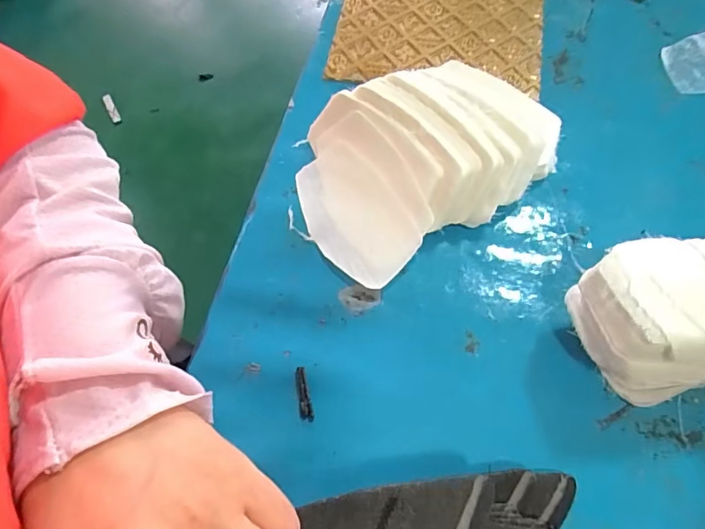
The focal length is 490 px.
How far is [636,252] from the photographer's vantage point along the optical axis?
8.52 inches

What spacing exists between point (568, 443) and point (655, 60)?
0.268 m

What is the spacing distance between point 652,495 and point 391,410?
0.423ft

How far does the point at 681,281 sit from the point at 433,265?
0.124m

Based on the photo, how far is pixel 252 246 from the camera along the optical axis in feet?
0.980

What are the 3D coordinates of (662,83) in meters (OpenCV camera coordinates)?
(0.210, -0.122, 0.333)

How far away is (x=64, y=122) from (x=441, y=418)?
0.255 meters

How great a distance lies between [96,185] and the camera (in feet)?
0.850

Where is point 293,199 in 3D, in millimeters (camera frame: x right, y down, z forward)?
(-37, -41, 310)

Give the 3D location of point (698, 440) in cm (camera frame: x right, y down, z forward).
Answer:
(17.0, 8.7, 24.1)

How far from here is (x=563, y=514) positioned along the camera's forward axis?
231 mm

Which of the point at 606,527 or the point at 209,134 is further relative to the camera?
the point at 209,134

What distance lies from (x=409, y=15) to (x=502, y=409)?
28.4 centimetres

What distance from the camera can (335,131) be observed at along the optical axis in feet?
0.996

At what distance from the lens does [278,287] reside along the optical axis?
0.934ft

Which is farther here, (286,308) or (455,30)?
(455,30)

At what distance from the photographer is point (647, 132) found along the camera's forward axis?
321 mm

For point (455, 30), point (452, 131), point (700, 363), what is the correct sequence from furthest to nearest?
point (455, 30) > point (452, 131) > point (700, 363)

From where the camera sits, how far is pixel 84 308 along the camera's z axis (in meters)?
0.212

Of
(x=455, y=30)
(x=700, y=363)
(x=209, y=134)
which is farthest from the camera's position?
(x=209, y=134)

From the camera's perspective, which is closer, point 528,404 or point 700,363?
point 700,363

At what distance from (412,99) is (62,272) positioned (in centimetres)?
20.0

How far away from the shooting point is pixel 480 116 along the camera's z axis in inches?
10.82
